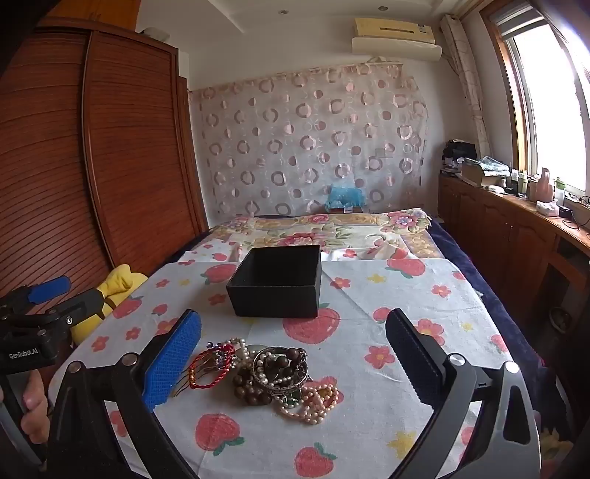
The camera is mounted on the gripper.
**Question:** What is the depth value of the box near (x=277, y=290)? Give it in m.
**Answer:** Somewhere near 0.295 metres.

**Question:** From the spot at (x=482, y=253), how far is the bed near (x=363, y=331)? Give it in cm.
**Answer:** I get 156.8 centimetres.

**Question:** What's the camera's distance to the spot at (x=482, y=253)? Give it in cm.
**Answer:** The depth is 121.1 centimetres.

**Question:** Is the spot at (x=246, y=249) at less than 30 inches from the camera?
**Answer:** No

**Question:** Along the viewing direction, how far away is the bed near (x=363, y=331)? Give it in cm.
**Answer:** Around 27.2 centimetres.

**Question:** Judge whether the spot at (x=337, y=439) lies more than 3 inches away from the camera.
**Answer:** Yes

